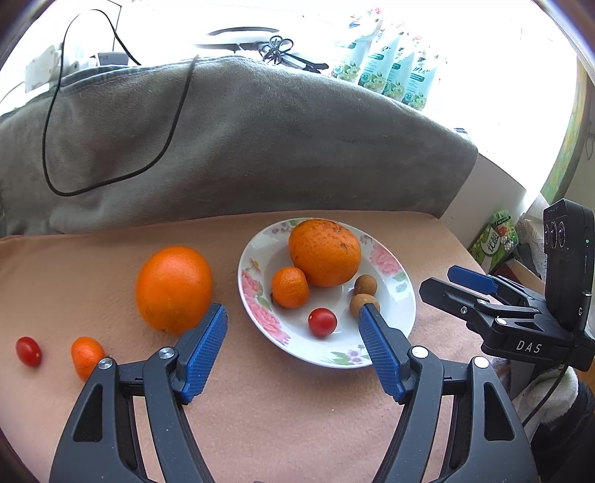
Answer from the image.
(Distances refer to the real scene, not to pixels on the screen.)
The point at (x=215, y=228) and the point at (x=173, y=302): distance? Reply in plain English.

The vector from the point at (x=215, y=228) to the point at (x=173, y=302) has a length of 13.0 cm.

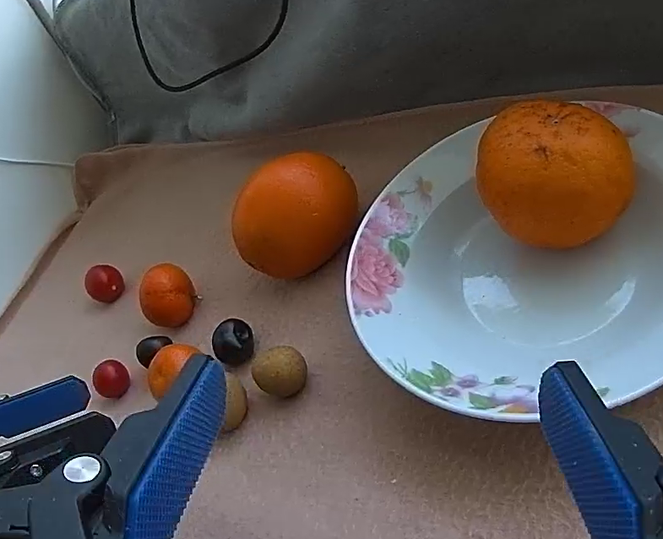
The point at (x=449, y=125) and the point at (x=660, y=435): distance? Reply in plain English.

The vector from the point at (x=449, y=125) to the point at (x=660, y=435) has a length of 22.5 cm.

